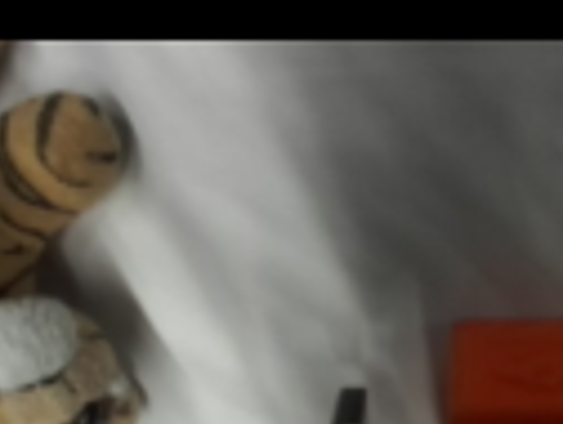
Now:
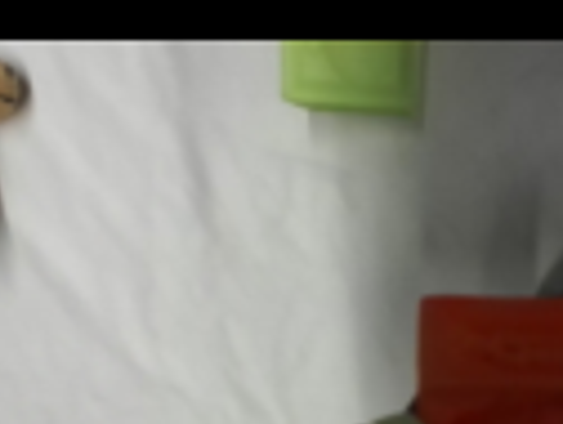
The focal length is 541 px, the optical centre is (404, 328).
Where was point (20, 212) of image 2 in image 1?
[176, 323]
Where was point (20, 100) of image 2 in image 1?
[123, 153]
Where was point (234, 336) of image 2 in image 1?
hidden
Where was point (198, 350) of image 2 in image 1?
out of view
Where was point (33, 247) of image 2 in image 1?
[211, 368]
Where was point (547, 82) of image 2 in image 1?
out of view
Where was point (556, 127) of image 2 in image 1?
out of view
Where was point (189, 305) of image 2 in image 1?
hidden
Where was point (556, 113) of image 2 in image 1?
out of view
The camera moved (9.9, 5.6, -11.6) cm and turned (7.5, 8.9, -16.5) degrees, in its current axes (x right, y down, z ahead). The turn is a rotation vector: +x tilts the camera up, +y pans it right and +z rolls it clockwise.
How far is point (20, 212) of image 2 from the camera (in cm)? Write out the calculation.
In image 1: (176, 323)
Lens distortion: small
Corrected for the turn = (176, 323) rotated by (-7.5, -8.9, 16.5) degrees = (72, 313)
Shift in y = 313 − 212 = 101 px
Pixels from centre = 313 − 328 = -15 px
Depth = (focal length × move down − pixels from centre × move ahead) / shift = (541 × 5.6 − (-15) × (-11.6)) / 101 = (3029.6 − 174) / 101 = 2855.6 / 101 = 28.3 cm
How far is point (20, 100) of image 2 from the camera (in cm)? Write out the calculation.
In image 1: (123, 153)
Lens distortion: small
Corrected for the turn = (123, 153) rotated by (-7.5, -8.9, 16.5) degrees = (80, 129)
Shift in x = 80 − 20 = 60 px
Pixels from centre = 80 − 404 = -324 px
Depth = (focal length × move right − pixels from centre × move ahead) / shift = (541 × 9.9 − (-324) × (-11.6)) / 60 = (5355.9 − 3758.4) / 60 = 1597.5 / 60 = 26.6 cm
